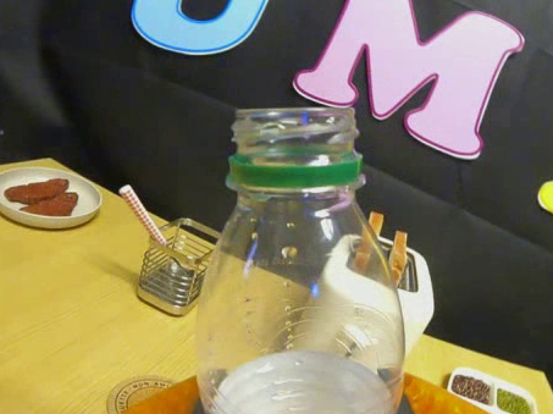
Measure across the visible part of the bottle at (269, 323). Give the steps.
True size: about 5.2 cm
Opposite edges: (198, 323), (402, 323)
Apparent size = 402 - 198 = 204 px
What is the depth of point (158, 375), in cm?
35.9
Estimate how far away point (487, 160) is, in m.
0.636
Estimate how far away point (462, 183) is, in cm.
65.1
